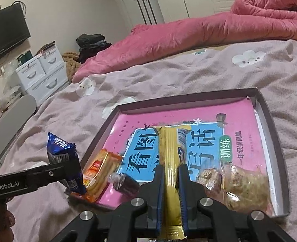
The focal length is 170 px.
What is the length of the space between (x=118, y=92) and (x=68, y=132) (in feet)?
0.579

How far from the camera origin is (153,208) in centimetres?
7.6

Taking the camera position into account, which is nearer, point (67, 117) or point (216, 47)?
point (67, 117)

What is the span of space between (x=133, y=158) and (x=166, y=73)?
0.279 m

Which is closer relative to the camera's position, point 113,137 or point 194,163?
point 194,163

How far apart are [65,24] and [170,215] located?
253.1 centimetres

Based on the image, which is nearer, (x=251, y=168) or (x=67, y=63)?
(x=251, y=168)

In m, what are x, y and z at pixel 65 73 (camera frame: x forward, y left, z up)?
(1.517, 0.870, 0.487)

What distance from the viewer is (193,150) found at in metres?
0.236

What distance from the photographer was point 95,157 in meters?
0.275

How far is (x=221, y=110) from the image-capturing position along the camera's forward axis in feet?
0.903

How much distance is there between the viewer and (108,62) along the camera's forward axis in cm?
70.8

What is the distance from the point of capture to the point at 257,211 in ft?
0.193

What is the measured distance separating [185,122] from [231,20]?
1.842 ft

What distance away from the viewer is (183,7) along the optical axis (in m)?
2.053

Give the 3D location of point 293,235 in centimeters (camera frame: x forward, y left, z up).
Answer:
(8.6, -14.0, -11.6)

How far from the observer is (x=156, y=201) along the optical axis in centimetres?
8.0
